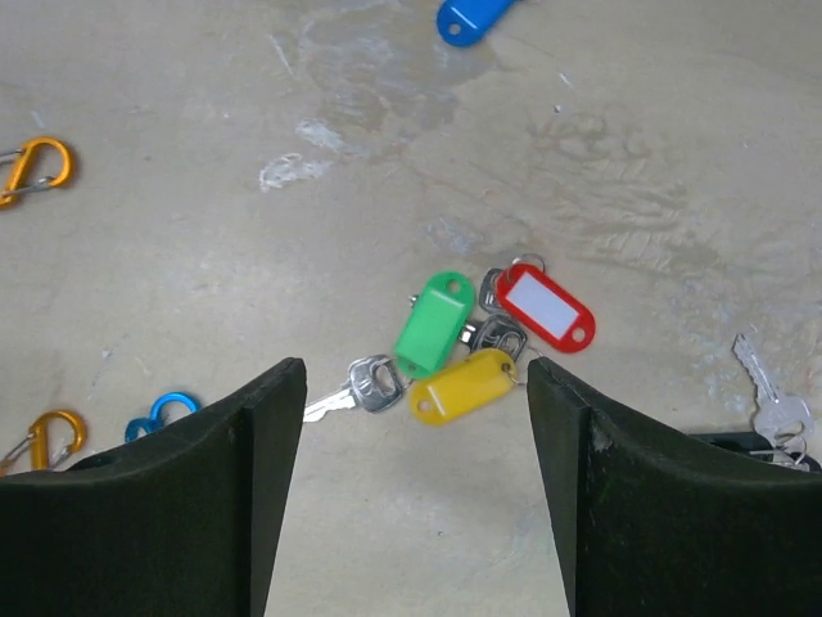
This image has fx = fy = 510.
Using top-left origin pixel coordinates, which of the blue tag at [464, 19] or the silver key at [784, 410] has the maximum vertical coordinate?
(A) the blue tag
(B) the silver key
B

In a mirrored copy of the camera image, which side of the yellow tag at [475, 382] would the silver key at [784, 410] appear on: left or right?
(A) right
(B) left
B

Which way should I slide the picture under the crop box to centre the silver key at [784, 410], left or right?
(A) right
(B) left
B

